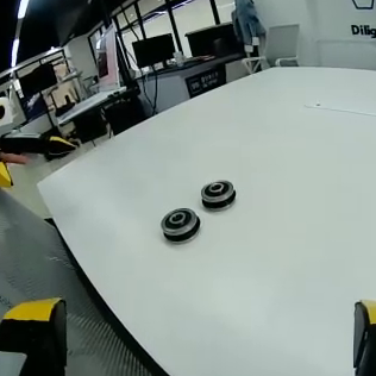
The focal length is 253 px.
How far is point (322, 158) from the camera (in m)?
0.35
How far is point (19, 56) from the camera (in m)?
4.01
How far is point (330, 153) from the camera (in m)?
0.35
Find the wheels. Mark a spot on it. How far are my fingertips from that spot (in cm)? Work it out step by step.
Where the fingertips would meet: pixel (210, 301), depth ≈ 12.5 cm
Wheels: pixel (181, 224), depth ≈ 27.1 cm
Forward = object depth - fingertip depth = 27.1 - 12.5 = 14.6 cm
Right of the fingertips ≈ -2.8 cm
Down from the fingertips ≈ -2.0 cm
Total distance = √(forward² + right² + down²) = √(14.6² + (-2.8)² + (-2.0)²) = 15.0 cm
